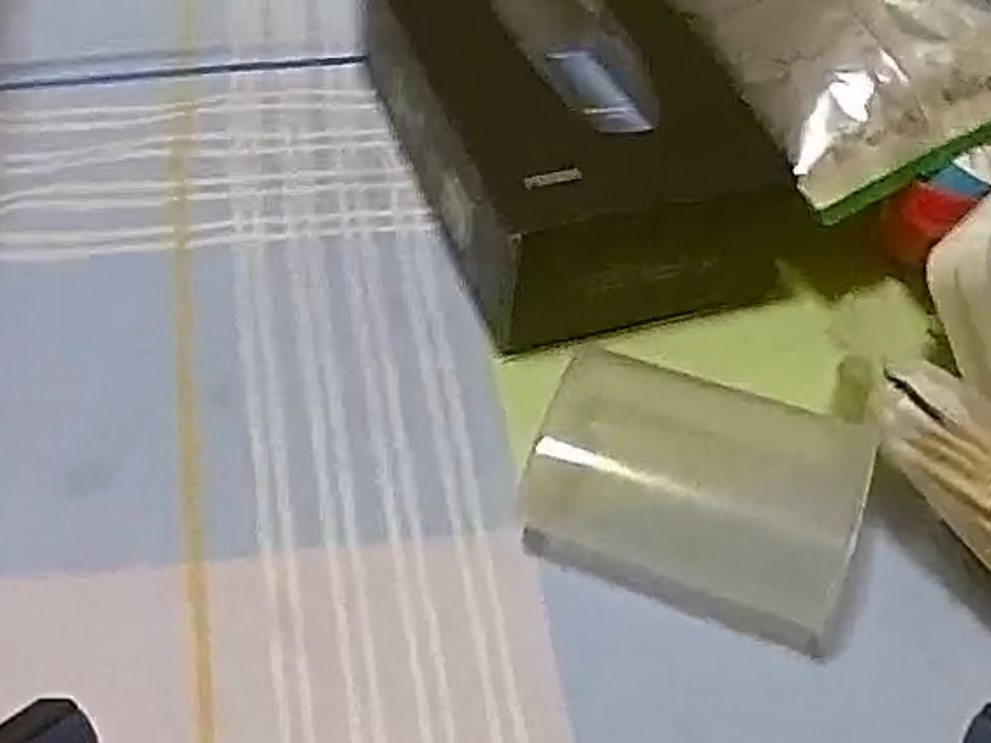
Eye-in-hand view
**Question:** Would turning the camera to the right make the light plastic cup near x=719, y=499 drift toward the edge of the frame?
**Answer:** no

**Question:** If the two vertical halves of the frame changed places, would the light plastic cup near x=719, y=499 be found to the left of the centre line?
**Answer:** yes

